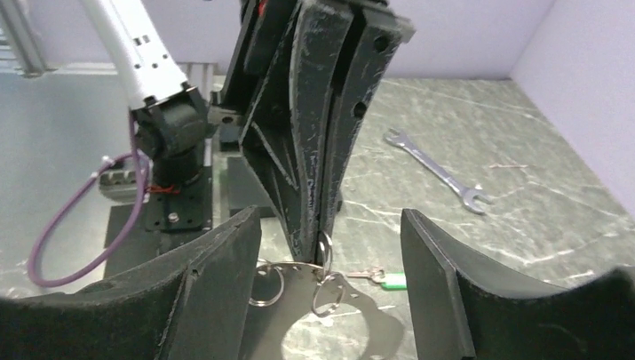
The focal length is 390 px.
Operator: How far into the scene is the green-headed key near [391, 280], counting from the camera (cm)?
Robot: Around 50.5 cm.
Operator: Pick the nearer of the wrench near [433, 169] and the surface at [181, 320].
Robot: The surface at [181, 320] is closest.
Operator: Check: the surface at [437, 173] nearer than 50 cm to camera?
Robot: no
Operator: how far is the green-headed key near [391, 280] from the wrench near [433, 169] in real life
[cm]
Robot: I get 23.5 cm.
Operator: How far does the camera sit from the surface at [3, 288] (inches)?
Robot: 17.6 in or so.
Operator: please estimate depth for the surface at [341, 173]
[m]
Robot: I'd say 0.187 m.
